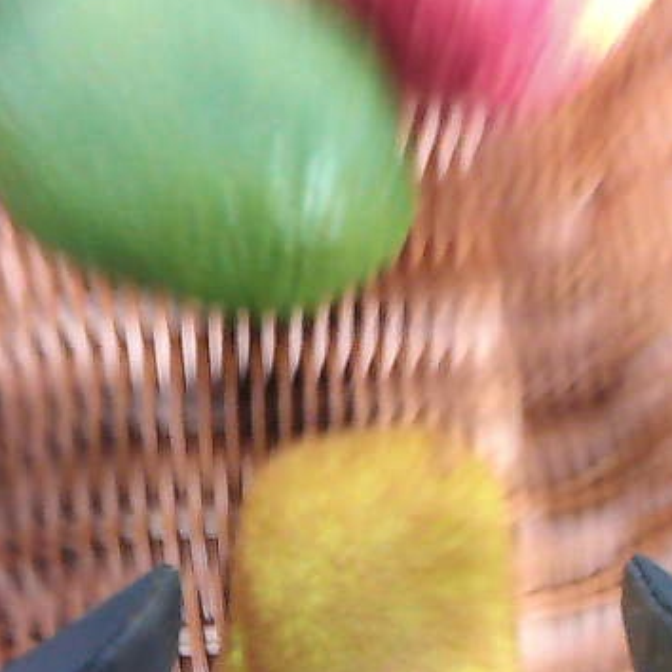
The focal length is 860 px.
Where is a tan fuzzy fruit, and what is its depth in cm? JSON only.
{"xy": [374, 636], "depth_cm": 13.9}
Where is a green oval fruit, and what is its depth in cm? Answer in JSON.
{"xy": [183, 131], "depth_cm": 13.8}
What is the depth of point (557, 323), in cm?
19.6
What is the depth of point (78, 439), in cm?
17.7
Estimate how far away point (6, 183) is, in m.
0.15
